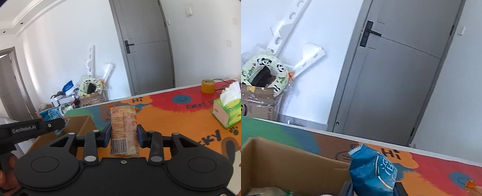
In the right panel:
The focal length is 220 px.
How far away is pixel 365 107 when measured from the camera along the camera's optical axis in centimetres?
203.6

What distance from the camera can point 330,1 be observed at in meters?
1.723

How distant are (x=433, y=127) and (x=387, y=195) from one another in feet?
6.040

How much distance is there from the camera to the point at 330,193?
0.959ft

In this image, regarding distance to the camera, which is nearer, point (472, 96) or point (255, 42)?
point (472, 96)

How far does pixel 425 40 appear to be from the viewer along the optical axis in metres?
1.902

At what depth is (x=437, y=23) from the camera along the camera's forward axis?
1.859 m

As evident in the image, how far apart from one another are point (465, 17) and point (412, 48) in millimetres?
563

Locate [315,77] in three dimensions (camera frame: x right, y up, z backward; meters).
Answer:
(-0.392, 0.181, -1.896)

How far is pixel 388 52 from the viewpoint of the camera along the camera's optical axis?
6.253ft

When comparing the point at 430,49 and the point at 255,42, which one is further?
the point at 430,49

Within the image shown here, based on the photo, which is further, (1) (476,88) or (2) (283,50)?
(2) (283,50)

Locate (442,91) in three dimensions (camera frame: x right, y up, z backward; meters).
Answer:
(0.702, 0.069, -1.855)

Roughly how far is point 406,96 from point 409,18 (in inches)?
28.08

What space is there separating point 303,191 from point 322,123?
1.764 meters

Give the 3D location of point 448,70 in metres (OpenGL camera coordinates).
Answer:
(0.748, 0.253, -1.836)

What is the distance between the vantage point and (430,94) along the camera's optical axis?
205.4 cm

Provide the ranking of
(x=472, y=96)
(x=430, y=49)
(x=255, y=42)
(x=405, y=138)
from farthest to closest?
1. (x=405, y=138)
2. (x=430, y=49)
3. (x=255, y=42)
4. (x=472, y=96)

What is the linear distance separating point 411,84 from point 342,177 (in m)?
1.811

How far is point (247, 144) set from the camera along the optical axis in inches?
10.25

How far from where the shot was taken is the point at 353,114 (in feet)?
6.706

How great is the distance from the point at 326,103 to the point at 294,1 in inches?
37.15

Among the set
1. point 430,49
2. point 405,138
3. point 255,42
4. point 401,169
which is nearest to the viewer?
point 401,169
